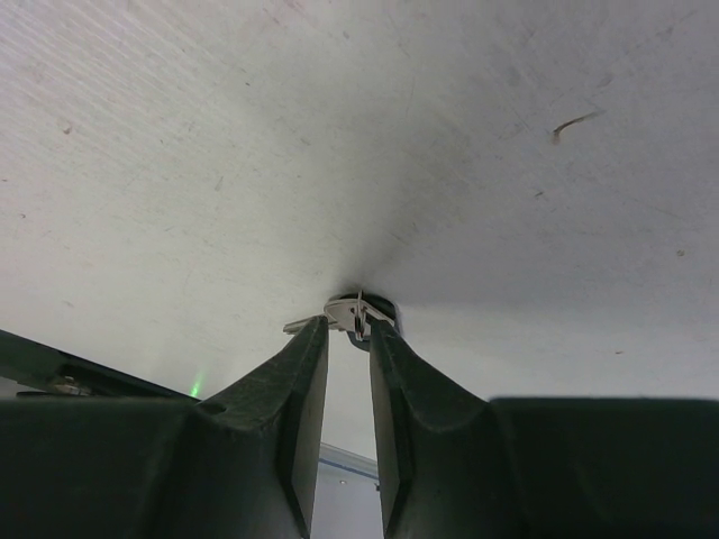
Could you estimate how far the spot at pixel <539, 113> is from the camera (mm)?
~86mm
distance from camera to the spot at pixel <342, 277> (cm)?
~15.0cm
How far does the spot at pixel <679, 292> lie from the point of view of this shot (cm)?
~12.8cm
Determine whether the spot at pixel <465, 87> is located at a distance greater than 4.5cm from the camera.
Yes
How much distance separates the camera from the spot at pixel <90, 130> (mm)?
~109mm
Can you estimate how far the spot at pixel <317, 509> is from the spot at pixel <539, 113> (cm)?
~65.3cm
